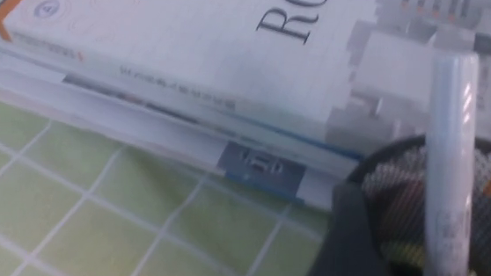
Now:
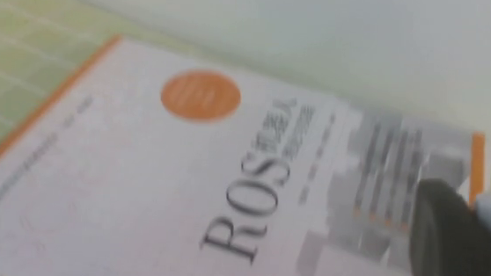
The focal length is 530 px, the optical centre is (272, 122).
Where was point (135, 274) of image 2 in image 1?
[200, 49]
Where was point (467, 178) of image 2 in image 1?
out of view
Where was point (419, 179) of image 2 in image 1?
out of view
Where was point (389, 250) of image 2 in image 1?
[436, 34]
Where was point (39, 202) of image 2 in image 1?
out of view
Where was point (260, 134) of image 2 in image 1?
out of view
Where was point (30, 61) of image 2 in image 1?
out of view
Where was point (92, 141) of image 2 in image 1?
out of view
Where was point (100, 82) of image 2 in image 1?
out of view
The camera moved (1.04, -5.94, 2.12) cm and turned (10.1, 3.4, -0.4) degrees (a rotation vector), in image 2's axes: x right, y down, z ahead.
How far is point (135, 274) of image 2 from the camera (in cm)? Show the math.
Match in image 1: (200, 49)
Lens distortion: small
Corrected for the turn = (200, 49) rotated by (-10.1, -3.4, 0.4) degrees = (169, 142)
Parallax in y = 142 − 274 = -132 px
Pixels from centre = 142 − 122 = 20 px
Depth = (focal length × move down − pixels from centre × move ahead) / parallax = (530 × (-5.94) − 20 × 2.12) / (-132) = (-3148.2 − 42.4) / (-132) = -3190.6 / (-132) = 24.2 cm
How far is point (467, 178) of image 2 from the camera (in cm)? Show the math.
Match in image 1: out of view, so can't triangulate
Depth by eye ≈ 31.2 cm
